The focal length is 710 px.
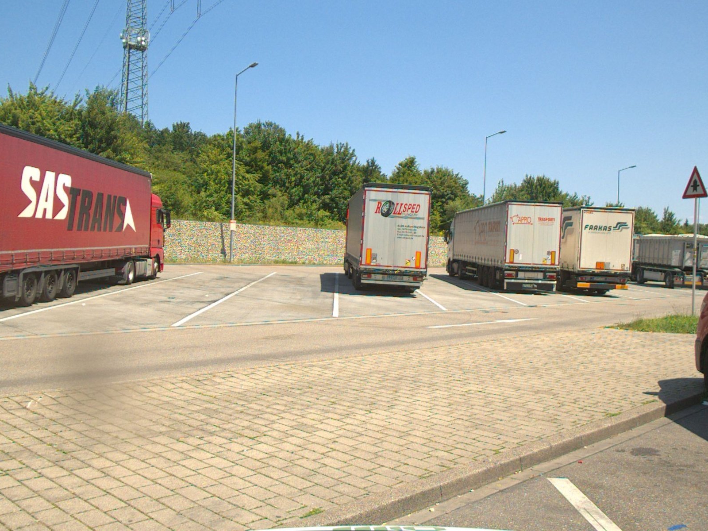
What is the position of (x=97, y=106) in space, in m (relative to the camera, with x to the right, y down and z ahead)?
(-16.17, -9.56, 44.96)

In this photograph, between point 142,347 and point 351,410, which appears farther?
point 142,347

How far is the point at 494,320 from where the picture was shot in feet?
61.3

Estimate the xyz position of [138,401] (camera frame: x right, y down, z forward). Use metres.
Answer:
(-2.02, 1.21, 6.68)

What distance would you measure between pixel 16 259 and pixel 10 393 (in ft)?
33.5

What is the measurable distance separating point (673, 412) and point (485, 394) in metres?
1.93

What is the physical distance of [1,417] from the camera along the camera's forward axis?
19.5 ft

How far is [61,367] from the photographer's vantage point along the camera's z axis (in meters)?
9.26

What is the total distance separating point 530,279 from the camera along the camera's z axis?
106ft

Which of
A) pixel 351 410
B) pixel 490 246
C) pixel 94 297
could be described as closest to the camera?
pixel 351 410

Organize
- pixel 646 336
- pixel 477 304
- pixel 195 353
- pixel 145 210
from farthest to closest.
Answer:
pixel 145 210 > pixel 477 304 > pixel 646 336 > pixel 195 353

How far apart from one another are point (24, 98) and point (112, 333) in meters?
33.7

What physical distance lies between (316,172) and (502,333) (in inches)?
1787

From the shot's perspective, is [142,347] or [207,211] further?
[207,211]

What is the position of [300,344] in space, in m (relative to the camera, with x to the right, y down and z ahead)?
(-0.93, 1.31, 12.48)

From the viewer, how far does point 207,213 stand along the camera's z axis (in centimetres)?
5006

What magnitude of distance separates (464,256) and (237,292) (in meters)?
19.5

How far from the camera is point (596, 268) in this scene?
33.2 metres

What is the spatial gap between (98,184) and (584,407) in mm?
18202

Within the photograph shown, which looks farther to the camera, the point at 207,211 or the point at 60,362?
the point at 207,211

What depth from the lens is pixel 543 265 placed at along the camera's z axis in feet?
106

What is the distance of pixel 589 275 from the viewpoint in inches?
1311

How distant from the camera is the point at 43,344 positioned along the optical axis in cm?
1195
